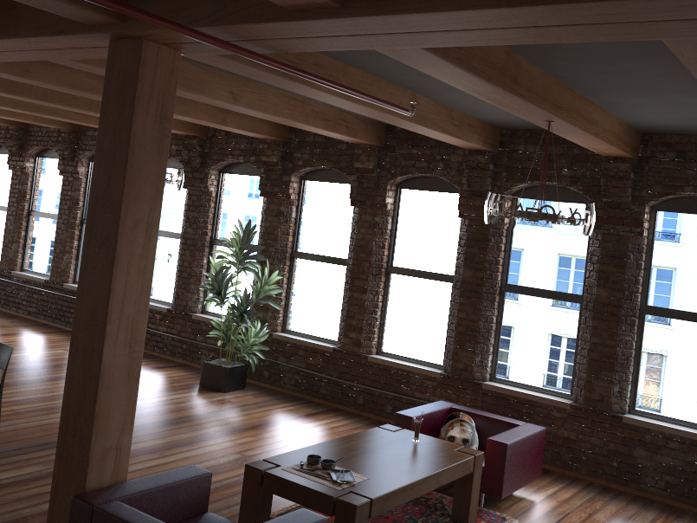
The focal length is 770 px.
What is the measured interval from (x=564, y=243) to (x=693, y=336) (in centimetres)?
152

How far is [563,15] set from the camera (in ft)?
9.27

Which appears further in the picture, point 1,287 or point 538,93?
point 1,287

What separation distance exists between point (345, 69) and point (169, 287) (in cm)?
634

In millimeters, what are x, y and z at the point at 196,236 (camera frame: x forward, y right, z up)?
(10729, -2101, 348)

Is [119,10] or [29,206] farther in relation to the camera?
[29,206]

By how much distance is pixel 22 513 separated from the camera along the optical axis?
212 inches

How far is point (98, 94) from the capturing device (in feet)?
24.3

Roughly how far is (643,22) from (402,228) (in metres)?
6.27

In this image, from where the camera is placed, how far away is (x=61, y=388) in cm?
871

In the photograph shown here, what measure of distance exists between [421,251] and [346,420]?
2.07 m

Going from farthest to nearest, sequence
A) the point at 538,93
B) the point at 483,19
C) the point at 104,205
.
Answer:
the point at 538,93 → the point at 104,205 → the point at 483,19

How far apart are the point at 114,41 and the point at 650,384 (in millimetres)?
5729

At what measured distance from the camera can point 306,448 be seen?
5632 millimetres

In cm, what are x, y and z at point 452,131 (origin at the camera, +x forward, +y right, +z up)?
(720, 99, 124)

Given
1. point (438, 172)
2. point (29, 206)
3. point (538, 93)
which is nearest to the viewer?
point (538, 93)

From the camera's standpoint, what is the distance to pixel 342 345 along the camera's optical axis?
9.24 m

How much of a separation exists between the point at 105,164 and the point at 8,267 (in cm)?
1001

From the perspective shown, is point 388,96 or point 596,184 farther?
point 596,184

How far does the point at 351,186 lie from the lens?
9.17 metres

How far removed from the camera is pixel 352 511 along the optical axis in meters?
4.66

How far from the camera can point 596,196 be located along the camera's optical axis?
7463 millimetres

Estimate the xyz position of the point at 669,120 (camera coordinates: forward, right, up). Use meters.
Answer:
(6.41, 2.75, 1.20)
